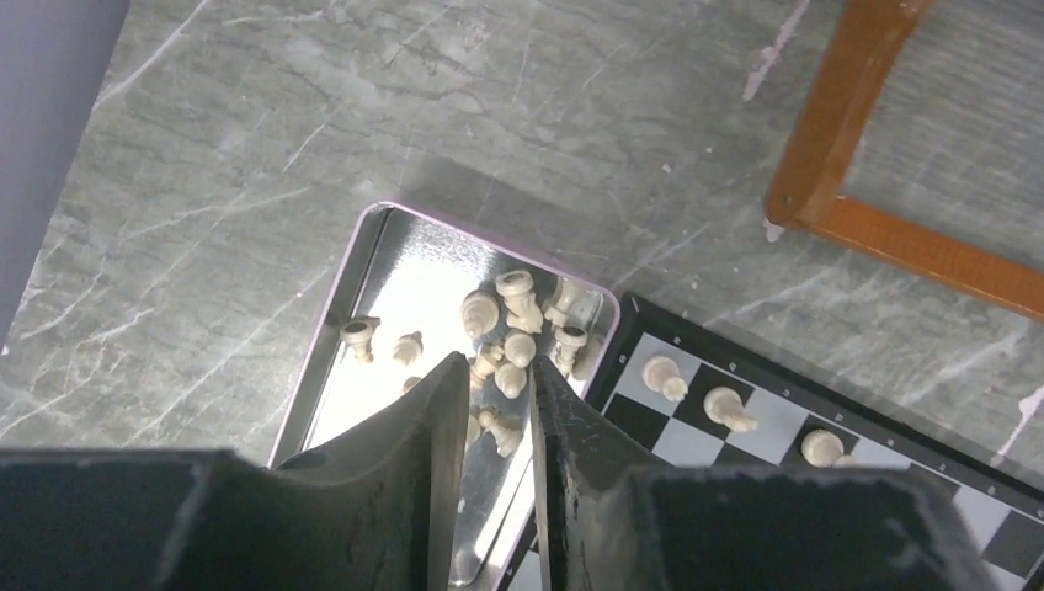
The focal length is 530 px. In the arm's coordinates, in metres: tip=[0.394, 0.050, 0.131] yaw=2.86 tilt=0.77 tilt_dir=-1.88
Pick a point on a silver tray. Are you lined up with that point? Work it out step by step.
Silver tray: at (419, 261)
Spot straight below the gripper: (501, 305)
Error right in the image ≈ -0.040 m
Error up in the image ≈ 0.021 m
Image right, in the arm's axes = (cos(yaw), sin(yaw)) = (cos(2.86), sin(2.86)) = (-0.961, 0.278)
Image up, in the arm's axes = (-sin(yaw), cos(yaw)) = (-0.278, -0.961)
Move = error right * image right + error up * image up = -0.040 * (-0.961, 0.278) + 0.021 * (-0.278, -0.961) = (0.033, -0.031) m
Goal = tip + move = (0.394, 0.050) + (0.033, -0.031) = (0.427, 0.019) m
Distance to move = sqrt(0.033^2 + (-0.031)^2) = 0.045 m
Lined up (within 0.02 m)? 0.045 >= 0.02, so no
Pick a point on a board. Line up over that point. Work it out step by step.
Board: at (795, 406)
Spot straight below the gripper: (501, 305)
Error right in the image ≈ 0.150 m
Error up in the image ≈ -0.049 m
Image right, in the arm's axes = (cos(yaw), sin(yaw)) = (cos(2.86), sin(2.86)) = (-0.961, 0.278)
Image up, in the arm's axes = (-sin(yaw), cos(yaw)) = (-0.278, -0.961)
Move = error right * image right + error up * image up = 0.150 * (-0.961, 0.278) + (-0.049) * (-0.278, -0.961) = (-0.131, 0.089) m
Goal = tip + move = (0.394, 0.050) + (-0.131, 0.089) = (0.263, 0.139) m
Distance to move = sqrt((-0.131)^2 + 0.089^2) = 0.158 m
Already lined up (within 0.02 m)? 0.158 >= 0.02, so no
